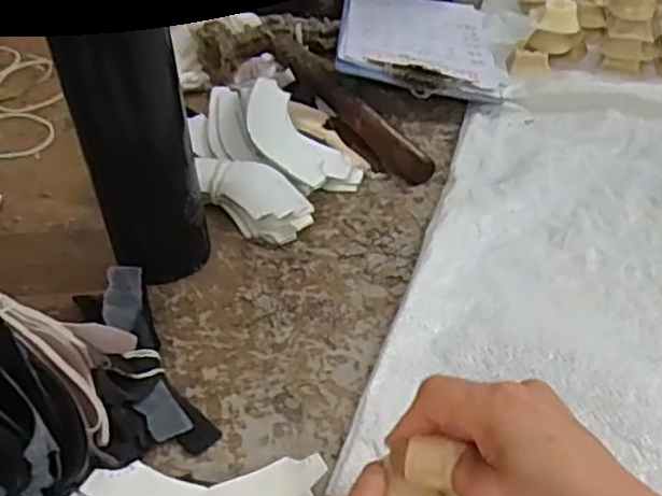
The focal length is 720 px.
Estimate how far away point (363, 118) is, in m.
0.60
